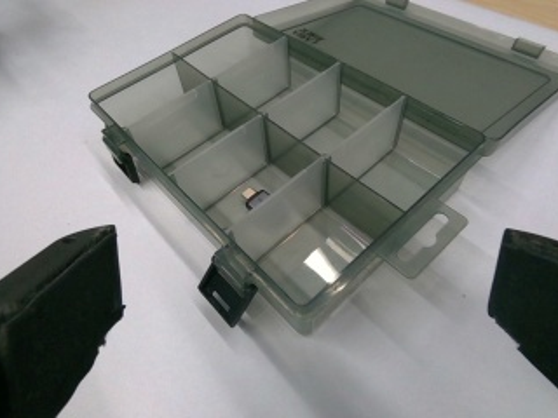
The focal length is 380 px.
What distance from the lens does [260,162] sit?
0.771 feet

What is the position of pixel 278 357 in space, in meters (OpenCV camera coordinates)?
(-0.001, 0.069, 0.174)

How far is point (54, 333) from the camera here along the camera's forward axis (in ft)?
0.209

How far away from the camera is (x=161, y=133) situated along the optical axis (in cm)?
22.9

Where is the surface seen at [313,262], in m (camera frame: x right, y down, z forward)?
(0.018, 0.028, 0.200)

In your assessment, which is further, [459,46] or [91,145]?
[459,46]

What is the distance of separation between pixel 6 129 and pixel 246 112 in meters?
0.209

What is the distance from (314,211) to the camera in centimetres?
21.6

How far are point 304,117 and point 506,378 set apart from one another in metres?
0.171

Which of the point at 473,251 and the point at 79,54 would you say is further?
the point at 79,54

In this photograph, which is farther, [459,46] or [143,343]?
[459,46]

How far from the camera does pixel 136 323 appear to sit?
189 millimetres

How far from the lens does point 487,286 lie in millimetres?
188

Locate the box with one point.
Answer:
(307, 164)

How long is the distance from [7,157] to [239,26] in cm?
19.7

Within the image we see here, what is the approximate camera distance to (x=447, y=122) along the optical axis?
0.199m

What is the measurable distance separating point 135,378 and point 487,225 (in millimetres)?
196

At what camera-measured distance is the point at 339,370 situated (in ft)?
0.557
